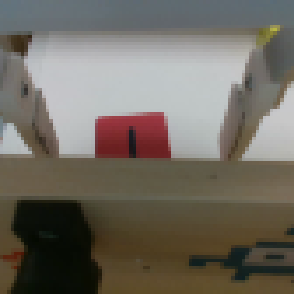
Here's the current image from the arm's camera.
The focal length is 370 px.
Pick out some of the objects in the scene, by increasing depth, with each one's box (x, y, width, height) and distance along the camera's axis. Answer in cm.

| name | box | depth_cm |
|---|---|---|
| black plastic part | [10, 200, 92, 94] | 11.8 |
| red block | [94, 112, 78, 46] | 16.8 |
| yellow object | [256, 24, 24, 22] | 23.3 |

